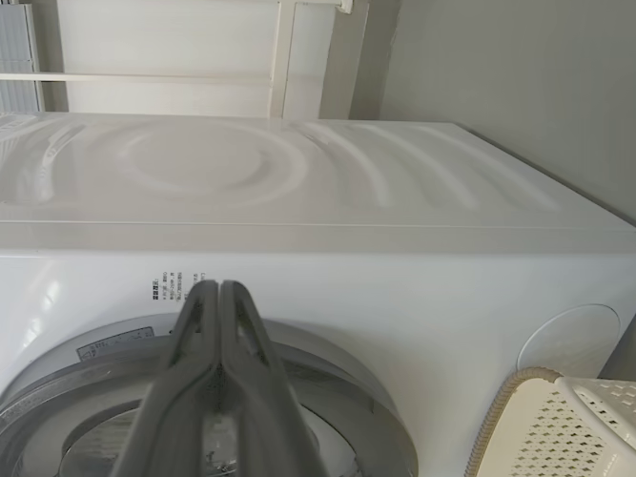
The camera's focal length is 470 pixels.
Q: What's the camera's distance to the spot at pixel (492, 116), in millimeters? No need to be exact.
A: Around 726 mm
Q: Along the viewing direction, how far away is the spot at pixel (463, 207), in millimeters? No need to be exact.
A: Around 491 mm
Q: whats closer to the camera the spot at pixel (420, 420) or the spot at pixel (215, 59)
A: The spot at pixel (420, 420)
Q: Find the depth of the spot at pixel (452, 304). [millimeters] No need to be exact.
A: Around 435 mm
Q: How far into the scene is the spot at pixel (341, 102), counting from the camera, in millimeters? No need to be exact.
A: Around 1053 mm
